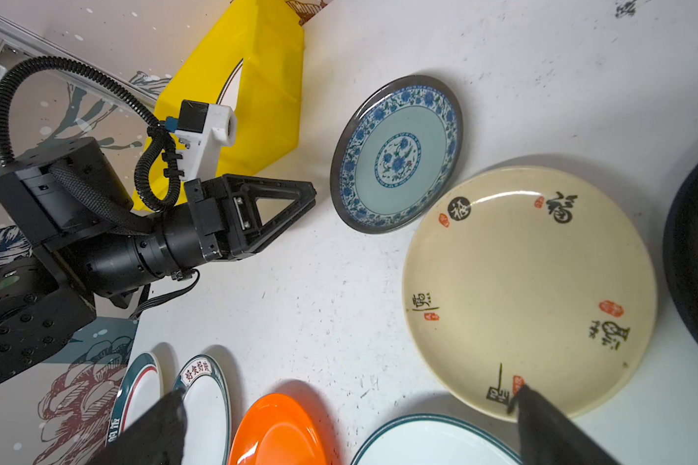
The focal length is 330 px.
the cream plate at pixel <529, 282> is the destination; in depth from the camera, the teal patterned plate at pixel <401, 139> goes closer
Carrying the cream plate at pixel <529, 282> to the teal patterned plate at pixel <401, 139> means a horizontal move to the left in the frame.
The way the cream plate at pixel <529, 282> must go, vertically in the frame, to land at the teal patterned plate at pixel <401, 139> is up.
